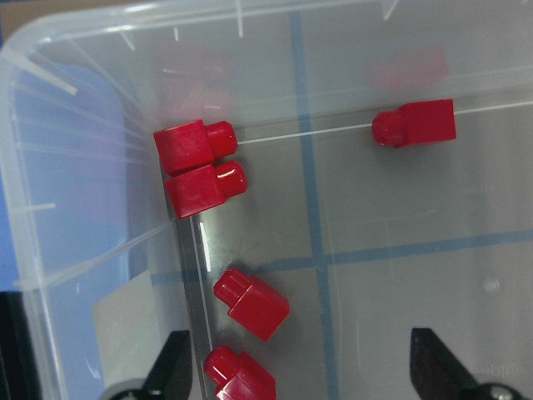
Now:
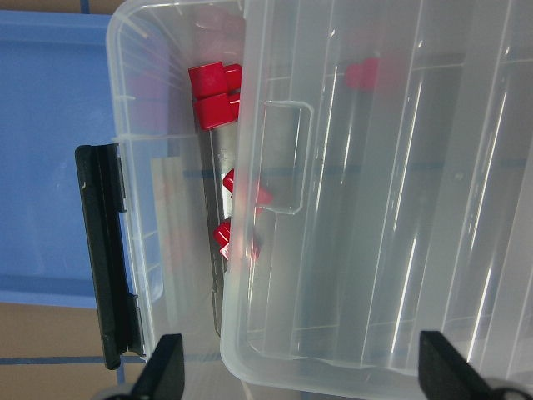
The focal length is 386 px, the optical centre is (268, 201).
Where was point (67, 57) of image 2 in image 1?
out of view
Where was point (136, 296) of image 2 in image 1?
out of view
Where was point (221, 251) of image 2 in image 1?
[219, 395]
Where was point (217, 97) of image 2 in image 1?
[199, 171]
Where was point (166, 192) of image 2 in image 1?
[128, 343]
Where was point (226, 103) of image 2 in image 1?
[213, 178]
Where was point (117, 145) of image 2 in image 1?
[21, 295]
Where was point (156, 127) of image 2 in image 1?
[102, 239]
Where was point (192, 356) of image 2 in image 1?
out of view
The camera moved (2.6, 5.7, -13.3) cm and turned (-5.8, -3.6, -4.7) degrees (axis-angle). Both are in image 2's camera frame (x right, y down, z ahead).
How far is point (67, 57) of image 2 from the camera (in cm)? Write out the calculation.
In image 1: out of view, so can't triangulate
Depth ≈ 44.2 cm
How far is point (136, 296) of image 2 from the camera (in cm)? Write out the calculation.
In image 1: out of view, so can't triangulate
Depth ≈ 31.2 cm
